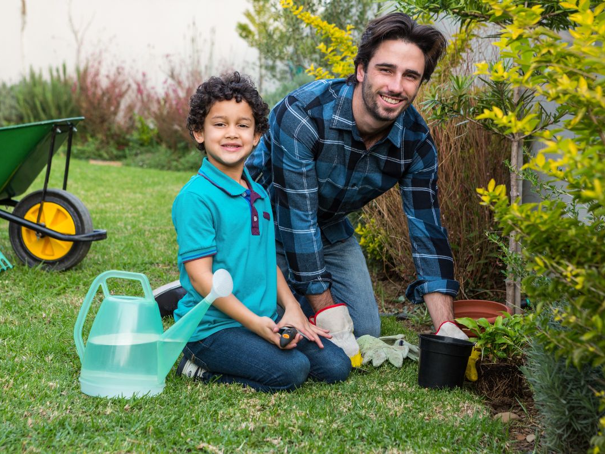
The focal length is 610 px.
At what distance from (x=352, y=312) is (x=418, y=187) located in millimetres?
682

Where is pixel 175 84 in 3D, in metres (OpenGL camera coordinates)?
(-2.32, 2.61, -11.15)

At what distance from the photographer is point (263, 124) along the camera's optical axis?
2.35 m

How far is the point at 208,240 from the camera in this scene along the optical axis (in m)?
2.13

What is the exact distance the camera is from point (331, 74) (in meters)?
5.60

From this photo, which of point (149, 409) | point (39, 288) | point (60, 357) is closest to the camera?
point (149, 409)

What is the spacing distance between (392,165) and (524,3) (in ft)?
2.68

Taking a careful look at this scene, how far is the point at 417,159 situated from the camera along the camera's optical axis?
2.71 meters

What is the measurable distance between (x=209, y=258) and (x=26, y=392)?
73 cm

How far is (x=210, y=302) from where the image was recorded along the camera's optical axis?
1999 mm

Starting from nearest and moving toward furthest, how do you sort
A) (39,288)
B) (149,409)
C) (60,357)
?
(149,409)
(60,357)
(39,288)

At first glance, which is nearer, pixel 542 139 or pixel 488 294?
pixel 542 139

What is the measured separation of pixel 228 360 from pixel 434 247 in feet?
3.45

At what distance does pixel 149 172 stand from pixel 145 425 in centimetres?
754

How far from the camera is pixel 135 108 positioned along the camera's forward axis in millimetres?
11183

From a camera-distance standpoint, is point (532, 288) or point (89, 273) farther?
point (89, 273)

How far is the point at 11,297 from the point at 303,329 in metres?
1.67

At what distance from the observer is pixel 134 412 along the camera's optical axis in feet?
6.16

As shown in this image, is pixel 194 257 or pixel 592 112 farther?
pixel 194 257

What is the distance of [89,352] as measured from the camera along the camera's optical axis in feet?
6.54

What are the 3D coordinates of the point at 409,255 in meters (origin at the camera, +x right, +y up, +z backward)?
(0.61, -0.17, -3.54)

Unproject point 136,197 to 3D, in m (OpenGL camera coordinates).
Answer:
(-1.85, 0.33, -6.77)

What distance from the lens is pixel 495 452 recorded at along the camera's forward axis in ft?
5.80
